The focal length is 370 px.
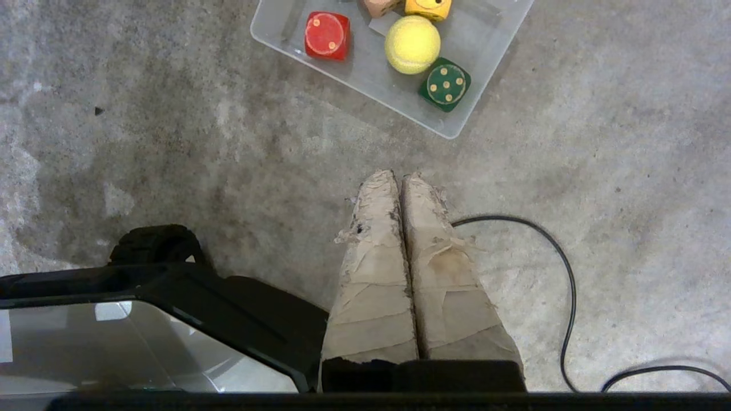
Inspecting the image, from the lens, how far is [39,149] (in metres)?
0.540

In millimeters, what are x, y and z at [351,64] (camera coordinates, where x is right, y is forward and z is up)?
(-18, 476, 186)

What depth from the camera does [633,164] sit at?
1.614 ft

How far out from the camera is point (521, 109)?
0.480 meters

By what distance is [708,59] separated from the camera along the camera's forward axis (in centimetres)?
45.2

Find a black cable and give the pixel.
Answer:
(569, 268)

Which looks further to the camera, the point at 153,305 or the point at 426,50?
the point at 426,50

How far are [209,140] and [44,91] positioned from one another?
24.0 centimetres

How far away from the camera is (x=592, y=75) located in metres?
0.463

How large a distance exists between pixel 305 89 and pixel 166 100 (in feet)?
0.644

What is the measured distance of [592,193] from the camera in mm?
506

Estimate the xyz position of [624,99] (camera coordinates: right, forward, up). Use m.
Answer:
(0.334, 0.469, 0.140)

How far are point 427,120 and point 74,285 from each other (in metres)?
0.428

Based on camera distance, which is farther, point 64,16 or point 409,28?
point 64,16

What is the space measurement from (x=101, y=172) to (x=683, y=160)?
82.4 centimetres

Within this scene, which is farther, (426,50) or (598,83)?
(598,83)

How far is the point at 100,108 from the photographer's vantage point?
516 millimetres

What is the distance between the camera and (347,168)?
20.42 inches
